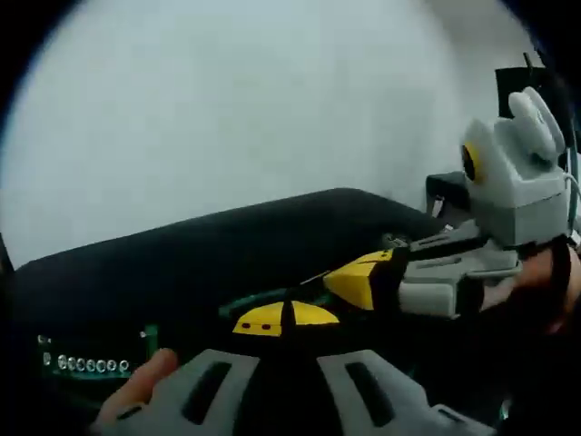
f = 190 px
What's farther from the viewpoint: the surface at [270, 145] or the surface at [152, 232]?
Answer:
The surface at [270, 145].
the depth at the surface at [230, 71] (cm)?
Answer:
28.1 cm.
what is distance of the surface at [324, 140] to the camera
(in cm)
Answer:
46.0 cm.
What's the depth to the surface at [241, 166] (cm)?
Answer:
37.8 cm.
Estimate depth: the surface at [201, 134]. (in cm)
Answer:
30.9 cm.
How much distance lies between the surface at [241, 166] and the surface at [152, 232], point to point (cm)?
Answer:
22.9 cm.
